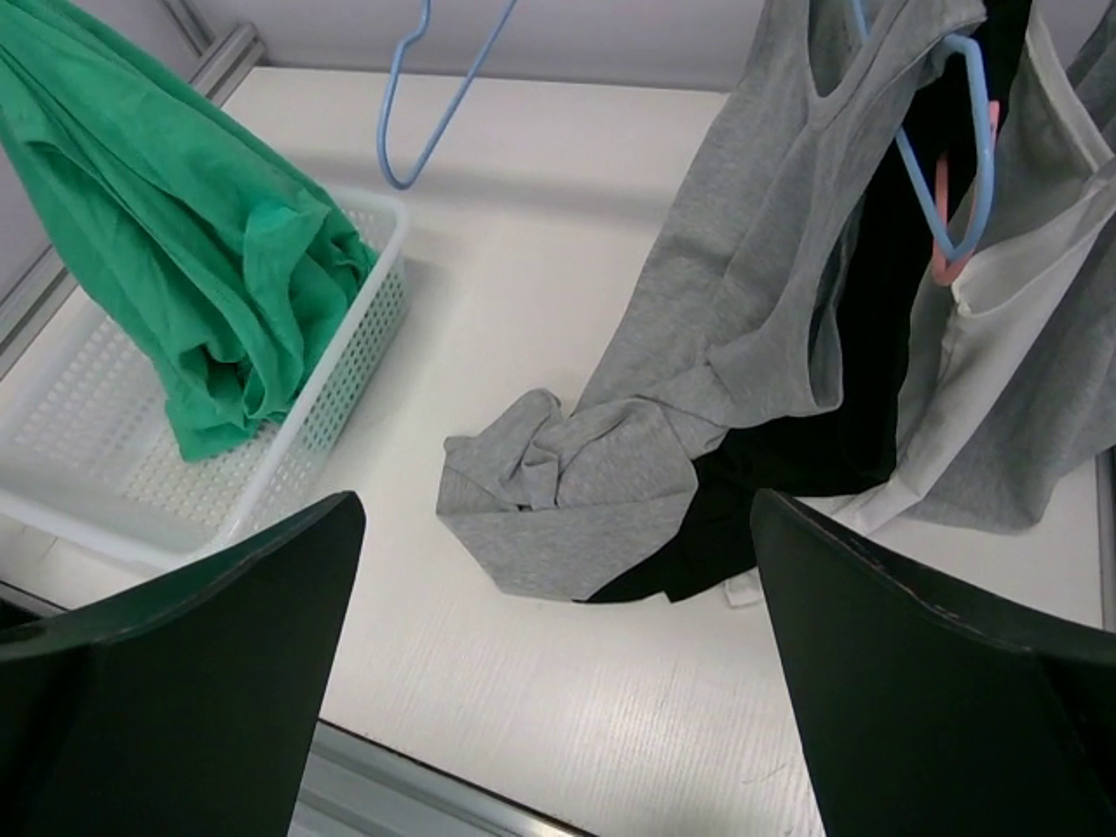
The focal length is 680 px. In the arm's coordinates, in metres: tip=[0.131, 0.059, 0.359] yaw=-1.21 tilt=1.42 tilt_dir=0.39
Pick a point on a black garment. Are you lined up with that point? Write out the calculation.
Black garment: pixel (839, 452)
Going straight down, the gripper lands at: (652, 719)
Error right in the picture: about 0.140 m
Error up in the picture: about 0.155 m
Picture right, in the arm's axes = (cos(yaw), sin(yaw)) = (cos(-1.21), sin(-1.21)) = (0.353, -0.936)
Picture up, in the arm's axes = (-sin(yaw), cos(yaw)) = (0.936, 0.353)
Move = error right * picture right + error up * picture up = 0.140 * (0.353, -0.936) + 0.155 * (0.936, 0.353) = (0.195, -0.076) m
New position = tip + move = (0.131, 0.059) + (0.195, -0.076) = (0.326, -0.017) m
Distance to move = sqrt(0.195^2 + (-0.076)^2) = 0.209 m
Lined up (within 0.02 m)? 0.209 >= 0.02, so no
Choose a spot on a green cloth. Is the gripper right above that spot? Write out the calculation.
Green cloth: pixel (227, 262)
Going straight down, the gripper lands at: (652, 719)
Error right in the picture: about -0.268 m
Error up in the picture: about 0.283 m
Picture right, in the arm's axes = (cos(yaw), sin(yaw)) = (cos(-1.21), sin(-1.21)) = (0.353, -0.936)
Picture up, in the arm's axes = (-sin(yaw), cos(yaw)) = (0.936, 0.353)
Move = error right * picture right + error up * picture up = -0.268 * (0.353, -0.936) + 0.283 * (0.936, 0.353) = (0.170, 0.351) m
New position = tip + move = (0.131, 0.059) + (0.170, 0.351) = (0.301, 0.410) m
Distance to move = sqrt(0.170^2 + 0.351^2) = 0.390 m
Lined up (within 0.02 m)? 0.390 >= 0.02, so no
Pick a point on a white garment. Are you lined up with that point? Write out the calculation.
White garment: pixel (973, 330)
Going straight down, the gripper lands at: (652, 719)
Error right in the picture: about 0.187 m
Error up in the picture: about 0.159 m
Picture right, in the arm's axes = (cos(yaw), sin(yaw)) = (cos(-1.21), sin(-1.21)) = (0.353, -0.936)
Picture up, in the arm's axes = (-sin(yaw), cos(yaw)) = (0.936, 0.353)
Move = error right * picture right + error up * picture up = 0.187 * (0.353, -0.936) + 0.159 * (0.936, 0.353) = (0.215, -0.119) m
New position = tip + move = (0.131, 0.059) + (0.215, -0.119) = (0.346, -0.060) m
Distance to move = sqrt(0.215^2 + (-0.119)^2) = 0.246 m
Lined up (within 0.02 m)? 0.246 >= 0.02, so no
